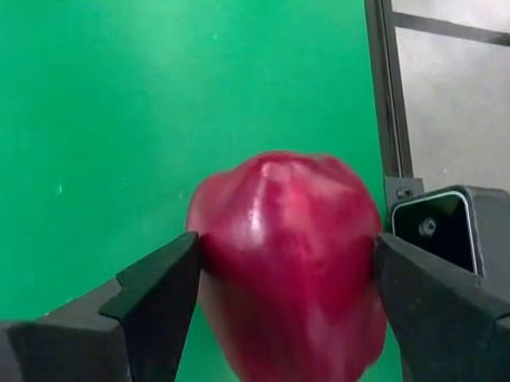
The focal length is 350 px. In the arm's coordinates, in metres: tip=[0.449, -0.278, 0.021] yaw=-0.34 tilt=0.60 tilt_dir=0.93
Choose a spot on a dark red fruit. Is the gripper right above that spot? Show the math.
Dark red fruit: at (287, 258)
Spot straight below the gripper: (290, 252)
Offset right in the image ≈ -0.006 m
Offset up in the image ≈ -0.002 m
Image right, in the arm's axes = (cos(yaw), sin(yaw)) = (cos(-0.34), sin(-0.34)) = (0.943, -0.333)
Image up, in the arm's axes = (-sin(yaw), cos(yaw)) = (0.333, 0.943)
Move = offset right × image right + offset up × image up = -0.006 × (0.943, -0.333) + (-0.002) × (0.333, 0.943) = (-0.006, 0.000) m
New position = tip + move = (0.449, -0.278) + (-0.006, 0.000) = (0.443, -0.278) m
Distance to move = √((-0.006)² + 0.000²) = 0.006 m
Lined up (within 0.02 m)? 0.006 < 0.02, so yes
